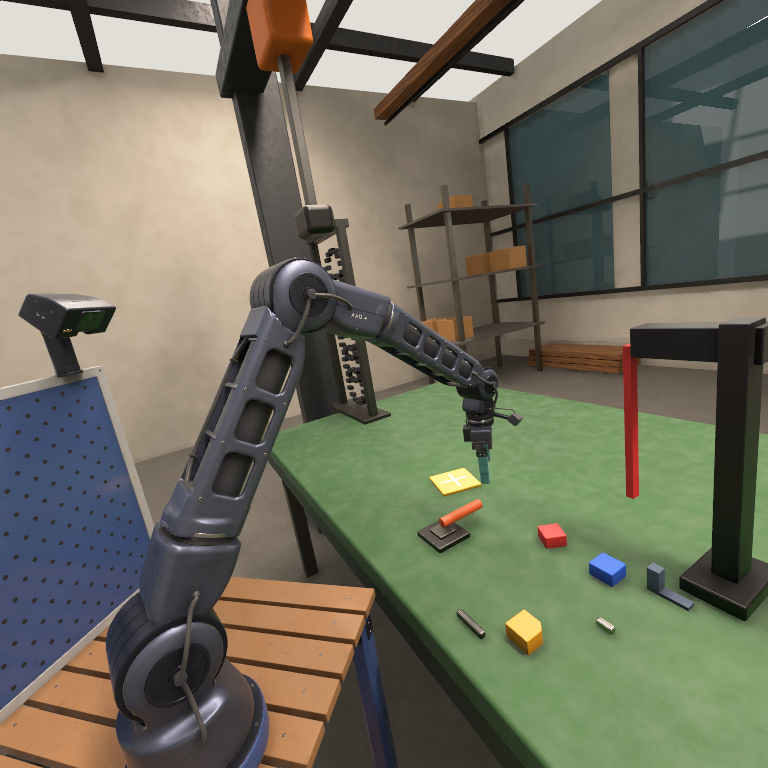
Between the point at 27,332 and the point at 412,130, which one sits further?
the point at 412,130

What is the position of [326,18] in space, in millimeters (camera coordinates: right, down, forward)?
(-581, -3693, 3912)

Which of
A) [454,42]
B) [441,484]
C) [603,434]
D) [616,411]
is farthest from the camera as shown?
[454,42]

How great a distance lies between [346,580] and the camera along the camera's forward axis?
213.1cm

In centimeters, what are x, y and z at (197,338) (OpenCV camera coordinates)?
(-233.5, -57.0, 484.8)

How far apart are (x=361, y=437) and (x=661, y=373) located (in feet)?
14.999

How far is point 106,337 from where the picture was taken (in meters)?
4.397

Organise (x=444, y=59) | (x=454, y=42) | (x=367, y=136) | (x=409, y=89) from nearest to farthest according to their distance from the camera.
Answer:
1. (x=454, y=42)
2. (x=444, y=59)
3. (x=409, y=89)
4. (x=367, y=136)

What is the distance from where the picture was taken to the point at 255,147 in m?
2.236

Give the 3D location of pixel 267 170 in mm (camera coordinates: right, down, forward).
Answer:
(-687, -1258, 2282)

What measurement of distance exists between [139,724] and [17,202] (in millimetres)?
5316

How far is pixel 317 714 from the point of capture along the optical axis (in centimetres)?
63.6

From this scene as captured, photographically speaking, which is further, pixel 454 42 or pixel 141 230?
pixel 141 230

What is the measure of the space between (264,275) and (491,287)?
6033mm

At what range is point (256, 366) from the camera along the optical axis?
55.8 cm

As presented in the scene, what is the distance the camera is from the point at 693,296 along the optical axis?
456.8cm

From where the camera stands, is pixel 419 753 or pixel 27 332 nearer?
pixel 419 753

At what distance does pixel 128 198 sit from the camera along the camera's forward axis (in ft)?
14.245

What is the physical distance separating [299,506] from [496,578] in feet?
4.868

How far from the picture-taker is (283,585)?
94.0cm

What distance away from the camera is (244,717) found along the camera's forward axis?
57.2 cm

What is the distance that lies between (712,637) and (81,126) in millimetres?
5957

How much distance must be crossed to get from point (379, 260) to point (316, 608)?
18.404 ft
